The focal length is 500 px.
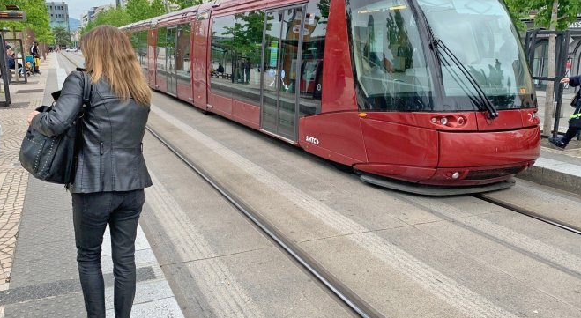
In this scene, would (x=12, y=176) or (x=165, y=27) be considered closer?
(x=12, y=176)

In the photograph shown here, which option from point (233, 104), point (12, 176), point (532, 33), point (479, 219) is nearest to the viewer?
point (479, 219)

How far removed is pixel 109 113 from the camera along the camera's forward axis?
265 centimetres

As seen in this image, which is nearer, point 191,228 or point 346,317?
point 346,317

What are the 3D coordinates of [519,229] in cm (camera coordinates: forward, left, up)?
(512, -232, -71)

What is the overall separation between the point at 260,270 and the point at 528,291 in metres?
2.07

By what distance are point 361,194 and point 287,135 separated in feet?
8.77

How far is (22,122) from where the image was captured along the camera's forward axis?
40.5ft

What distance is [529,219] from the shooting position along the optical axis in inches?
214

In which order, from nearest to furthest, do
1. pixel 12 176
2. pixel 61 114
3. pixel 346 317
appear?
pixel 61 114, pixel 346 317, pixel 12 176

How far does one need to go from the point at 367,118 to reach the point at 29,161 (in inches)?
179

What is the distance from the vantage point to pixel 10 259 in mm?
4301

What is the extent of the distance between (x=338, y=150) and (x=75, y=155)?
486cm

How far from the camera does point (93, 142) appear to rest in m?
2.66

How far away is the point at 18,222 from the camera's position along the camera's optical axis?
5.24 m

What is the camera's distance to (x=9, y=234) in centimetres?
488

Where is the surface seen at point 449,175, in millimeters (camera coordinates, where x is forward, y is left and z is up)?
(5970, -1874, -198)

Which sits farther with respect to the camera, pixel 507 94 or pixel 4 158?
pixel 4 158

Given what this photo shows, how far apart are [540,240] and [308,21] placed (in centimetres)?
476

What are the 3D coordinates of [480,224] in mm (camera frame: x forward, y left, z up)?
(5278, -1978, -681)

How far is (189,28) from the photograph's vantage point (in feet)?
48.9

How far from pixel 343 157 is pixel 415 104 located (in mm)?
1521

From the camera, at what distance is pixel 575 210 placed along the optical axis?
5.82 m
